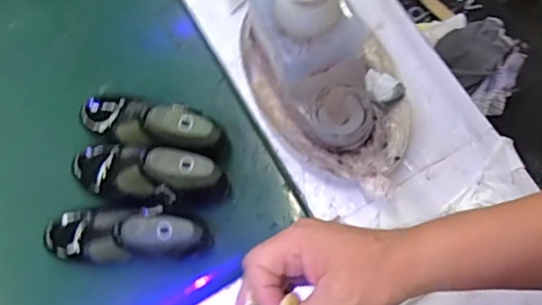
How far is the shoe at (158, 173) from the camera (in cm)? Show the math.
Opposite edges: (72, 170), (226, 180)
True size parallel to the image plane: about 19.0 cm
Apparent size = sqrt((226 - 72)^2 + (180 - 170)^2) = 154 px
Focal length: about 540 px
Depth = focal length * true size / apparent size = 540 * 19.0 / 154 = 66.6 cm
